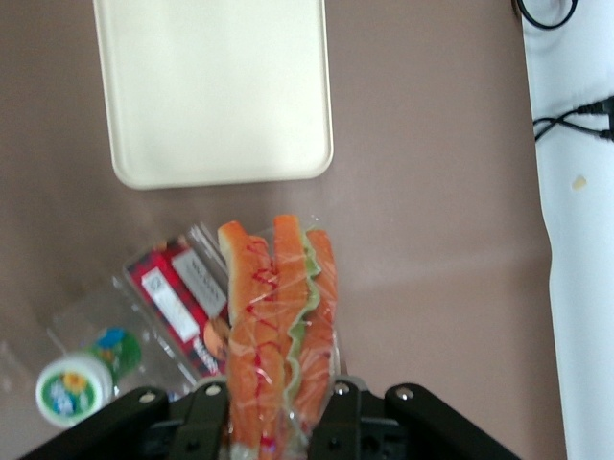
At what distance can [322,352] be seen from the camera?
0.401ft

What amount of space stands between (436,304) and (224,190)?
0.315m

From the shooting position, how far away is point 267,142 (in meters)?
0.456

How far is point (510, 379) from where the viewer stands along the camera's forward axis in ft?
1.665

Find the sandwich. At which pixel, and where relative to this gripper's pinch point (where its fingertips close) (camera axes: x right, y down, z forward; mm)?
(278, 316), offset (-2, -23, -24)

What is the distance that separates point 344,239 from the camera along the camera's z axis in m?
0.475

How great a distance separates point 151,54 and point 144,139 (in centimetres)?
10.2

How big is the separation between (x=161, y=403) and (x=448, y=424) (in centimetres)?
7.8

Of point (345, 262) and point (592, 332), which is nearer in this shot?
point (345, 262)

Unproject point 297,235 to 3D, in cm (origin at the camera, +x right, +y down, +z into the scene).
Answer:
(-0.6, 0.2, 16.8)

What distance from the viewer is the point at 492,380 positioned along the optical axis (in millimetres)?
506

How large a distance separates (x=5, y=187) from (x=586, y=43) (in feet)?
2.405

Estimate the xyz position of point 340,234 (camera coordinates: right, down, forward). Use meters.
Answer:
(0.037, 0.005, 0.474)

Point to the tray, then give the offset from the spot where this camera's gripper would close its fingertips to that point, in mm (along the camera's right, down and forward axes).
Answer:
(211, 86), offset (-111, -228, 291)

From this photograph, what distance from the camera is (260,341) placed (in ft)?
0.400

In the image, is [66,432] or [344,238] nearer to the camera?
[66,432]

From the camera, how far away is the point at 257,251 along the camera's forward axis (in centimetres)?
16.2

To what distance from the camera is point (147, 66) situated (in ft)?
1.444
